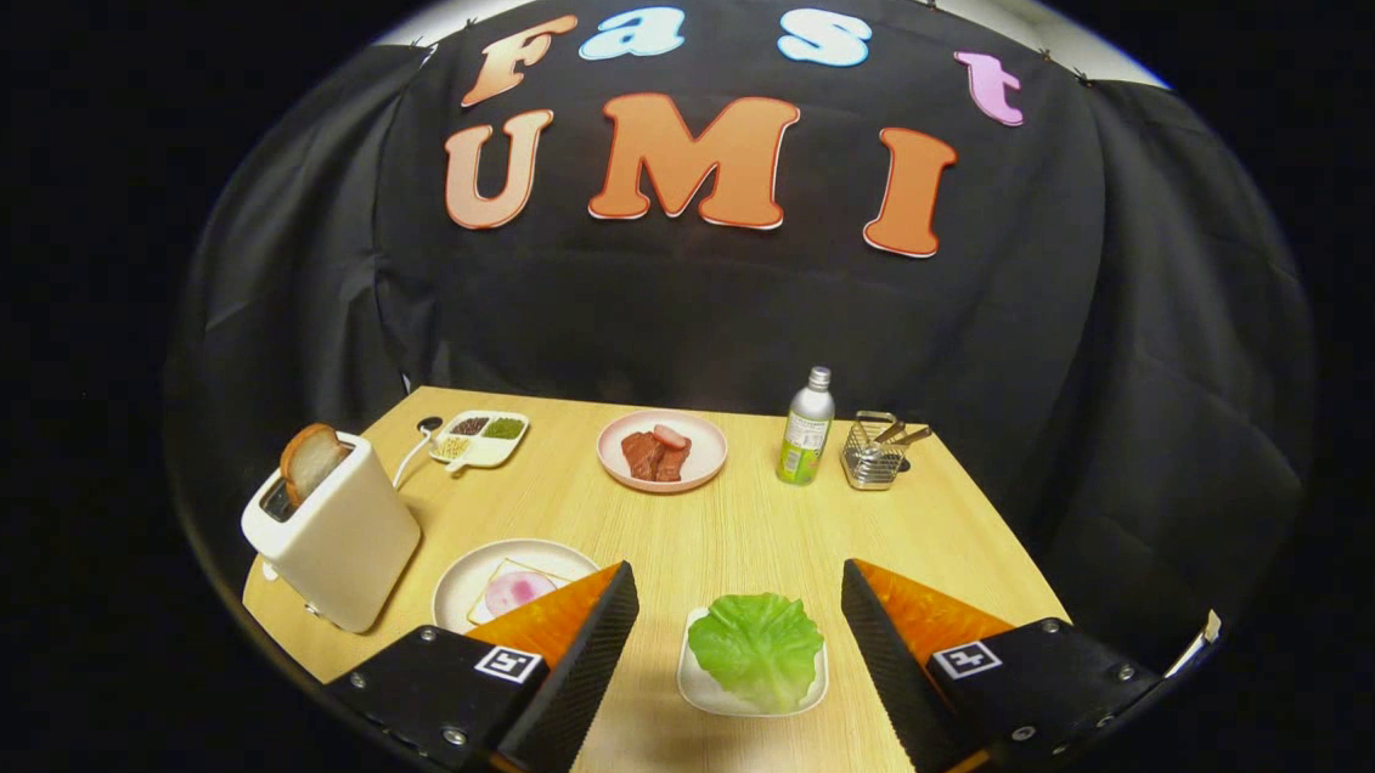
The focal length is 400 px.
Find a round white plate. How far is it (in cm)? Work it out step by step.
Position in the image: (706, 458)
Edge pixels: (597, 451), (727, 451)
Apparent span = 727 - 597 = 130 px
Actual span ≈ 21.4 cm
Distance from the camera = focal length · actual span / apparent span = 400 · 21.4 / 130 = 65.8 cm
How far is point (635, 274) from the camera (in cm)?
73.0
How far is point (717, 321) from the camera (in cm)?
77.4
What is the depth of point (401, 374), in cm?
83.2
